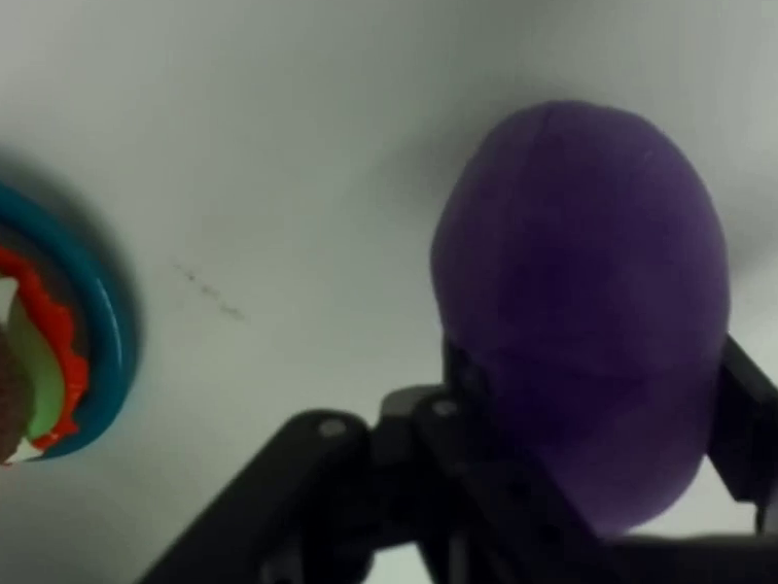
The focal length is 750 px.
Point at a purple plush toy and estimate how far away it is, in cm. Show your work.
Location: (580, 271)
Edge pixels: (486, 376), (721, 229)
Apparent size = sqrt((721 - 486)**2 + (376 - 229)**2) = 277 px
Real size ~ 5.3 cm
Distance from the camera = focal length * real size / apparent size = 750 * 5.3 / 277 = 14.4 cm
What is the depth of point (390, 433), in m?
0.126
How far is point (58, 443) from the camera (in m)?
0.224
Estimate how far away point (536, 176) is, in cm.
13.8
